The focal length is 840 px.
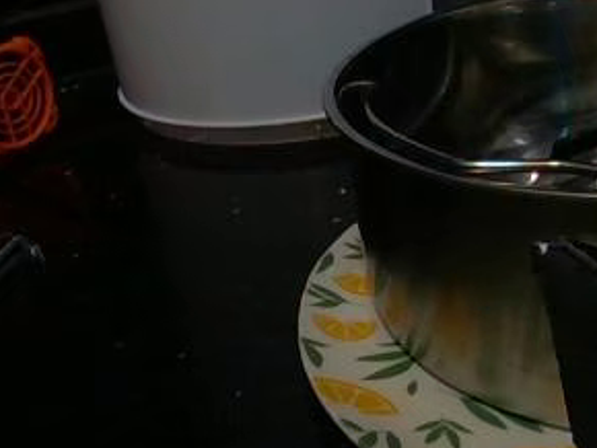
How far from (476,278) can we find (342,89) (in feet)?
0.238

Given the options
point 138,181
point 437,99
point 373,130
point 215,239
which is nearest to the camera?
point 373,130

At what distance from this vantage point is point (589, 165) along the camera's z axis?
0.176 metres

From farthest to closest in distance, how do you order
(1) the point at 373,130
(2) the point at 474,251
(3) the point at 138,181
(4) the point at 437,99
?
(3) the point at 138,181
(4) the point at 437,99
(1) the point at 373,130
(2) the point at 474,251

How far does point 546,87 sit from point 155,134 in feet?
0.763

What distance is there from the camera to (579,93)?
275mm

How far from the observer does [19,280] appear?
0.093 meters

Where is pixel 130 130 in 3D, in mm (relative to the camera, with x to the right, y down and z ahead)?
(-93, -53, 462)

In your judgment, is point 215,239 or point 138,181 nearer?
point 215,239

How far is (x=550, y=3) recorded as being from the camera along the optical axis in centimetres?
26.8

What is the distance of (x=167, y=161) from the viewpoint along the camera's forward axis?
0.412 m

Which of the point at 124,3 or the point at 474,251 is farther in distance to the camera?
the point at 124,3

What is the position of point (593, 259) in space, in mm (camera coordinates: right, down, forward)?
(33, 4, 98)

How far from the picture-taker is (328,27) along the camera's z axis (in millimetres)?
377

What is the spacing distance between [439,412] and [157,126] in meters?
0.271

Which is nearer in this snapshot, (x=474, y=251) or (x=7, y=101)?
(x=474, y=251)

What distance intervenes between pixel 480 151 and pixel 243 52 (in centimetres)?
14.8

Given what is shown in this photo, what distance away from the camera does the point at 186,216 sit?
0.354 meters

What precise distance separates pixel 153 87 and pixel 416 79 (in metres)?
0.197

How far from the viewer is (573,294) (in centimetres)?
10.1

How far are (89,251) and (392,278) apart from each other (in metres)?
0.160

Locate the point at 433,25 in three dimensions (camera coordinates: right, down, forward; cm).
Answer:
(4.2, -6.3, 26.6)

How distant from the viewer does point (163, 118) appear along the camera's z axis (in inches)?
16.89
